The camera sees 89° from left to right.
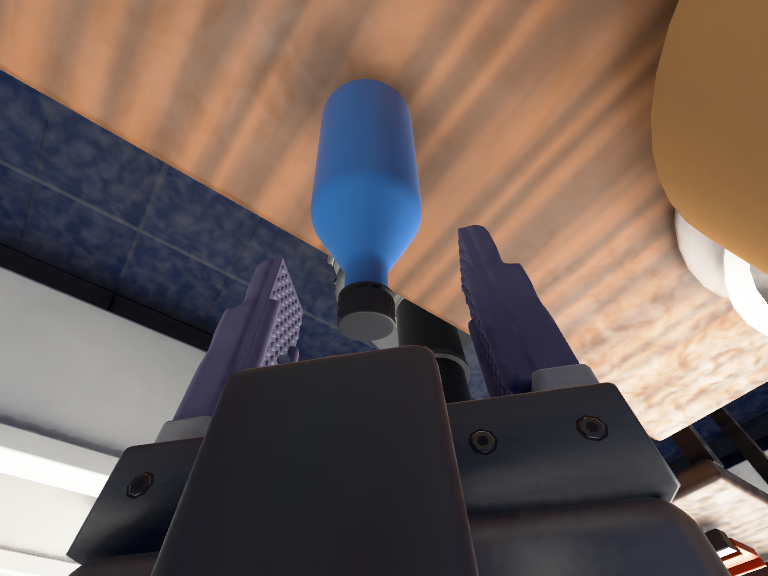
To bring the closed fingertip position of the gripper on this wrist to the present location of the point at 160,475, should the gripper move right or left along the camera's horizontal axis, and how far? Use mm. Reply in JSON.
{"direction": "left", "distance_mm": 37}

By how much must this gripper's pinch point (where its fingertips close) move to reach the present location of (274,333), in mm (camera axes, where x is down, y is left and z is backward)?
(21, 33, 29)

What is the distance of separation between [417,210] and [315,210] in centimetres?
6.0

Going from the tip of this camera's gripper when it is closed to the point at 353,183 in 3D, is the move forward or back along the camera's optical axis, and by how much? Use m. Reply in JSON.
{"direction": "forward", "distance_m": 0.059}

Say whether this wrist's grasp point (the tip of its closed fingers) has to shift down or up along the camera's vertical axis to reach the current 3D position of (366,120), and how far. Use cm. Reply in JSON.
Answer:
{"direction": "up", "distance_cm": 10.0}

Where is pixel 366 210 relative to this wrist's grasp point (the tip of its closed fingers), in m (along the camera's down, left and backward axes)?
(-0.036, 0.006, -0.056)

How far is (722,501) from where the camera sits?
0.733 meters

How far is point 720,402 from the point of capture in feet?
1.802

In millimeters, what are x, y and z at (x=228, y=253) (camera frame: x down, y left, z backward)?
(-115, 519, -1311)

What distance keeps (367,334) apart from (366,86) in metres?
0.179

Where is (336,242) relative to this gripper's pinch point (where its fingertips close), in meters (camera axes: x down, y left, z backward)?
(-0.019, 0.023, -0.062)

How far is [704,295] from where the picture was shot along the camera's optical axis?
440 mm

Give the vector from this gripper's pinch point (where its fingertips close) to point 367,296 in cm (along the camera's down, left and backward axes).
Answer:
(1.1, 0.5, -3.5)

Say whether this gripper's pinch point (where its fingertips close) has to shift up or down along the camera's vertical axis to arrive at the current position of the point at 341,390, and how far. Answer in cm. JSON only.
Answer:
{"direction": "down", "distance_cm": 2.0}

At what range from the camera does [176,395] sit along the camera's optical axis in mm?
1137

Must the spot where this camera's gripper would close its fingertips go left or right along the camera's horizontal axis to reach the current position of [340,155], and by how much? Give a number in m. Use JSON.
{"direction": "left", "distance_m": 0.022}

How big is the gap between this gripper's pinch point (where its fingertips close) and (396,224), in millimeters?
70

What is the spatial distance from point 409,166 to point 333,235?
6.7cm

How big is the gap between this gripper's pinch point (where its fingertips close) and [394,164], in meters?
0.098

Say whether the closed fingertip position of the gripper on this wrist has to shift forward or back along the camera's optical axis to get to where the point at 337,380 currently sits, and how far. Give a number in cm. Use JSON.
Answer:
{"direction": "back", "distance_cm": 10.5}
